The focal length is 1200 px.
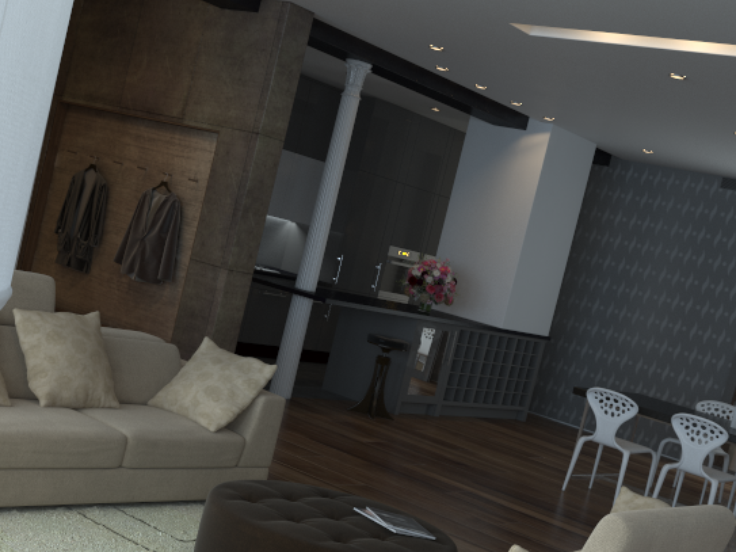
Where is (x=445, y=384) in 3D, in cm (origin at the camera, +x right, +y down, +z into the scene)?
(73, 103, 1135)

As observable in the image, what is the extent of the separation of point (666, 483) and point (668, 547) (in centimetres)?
758

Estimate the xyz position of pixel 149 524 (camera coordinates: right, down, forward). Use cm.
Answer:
(-97, 111, 536)

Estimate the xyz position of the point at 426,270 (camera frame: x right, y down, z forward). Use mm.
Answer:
(558, -50, 11478)

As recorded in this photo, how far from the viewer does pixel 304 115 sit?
12973 mm

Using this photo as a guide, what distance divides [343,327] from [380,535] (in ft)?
21.5

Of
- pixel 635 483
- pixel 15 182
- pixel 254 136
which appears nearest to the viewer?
pixel 15 182

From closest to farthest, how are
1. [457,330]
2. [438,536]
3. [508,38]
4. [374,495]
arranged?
[438,536]
[374,495]
[508,38]
[457,330]

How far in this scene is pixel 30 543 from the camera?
15.4 ft

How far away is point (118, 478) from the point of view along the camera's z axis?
5.45 metres

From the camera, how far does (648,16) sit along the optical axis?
6477 millimetres

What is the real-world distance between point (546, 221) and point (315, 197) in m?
2.73

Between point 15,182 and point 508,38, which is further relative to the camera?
point 508,38

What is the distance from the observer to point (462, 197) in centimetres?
1231

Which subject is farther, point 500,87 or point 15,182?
point 500,87

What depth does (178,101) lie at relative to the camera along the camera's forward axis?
368 inches

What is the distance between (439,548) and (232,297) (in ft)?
14.6

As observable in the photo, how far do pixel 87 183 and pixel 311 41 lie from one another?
2.18 m

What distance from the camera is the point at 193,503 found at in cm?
588

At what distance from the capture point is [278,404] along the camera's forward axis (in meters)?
6.17

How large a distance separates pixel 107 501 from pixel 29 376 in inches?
26.7

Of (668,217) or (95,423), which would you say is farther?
(668,217)

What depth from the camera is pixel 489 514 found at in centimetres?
741
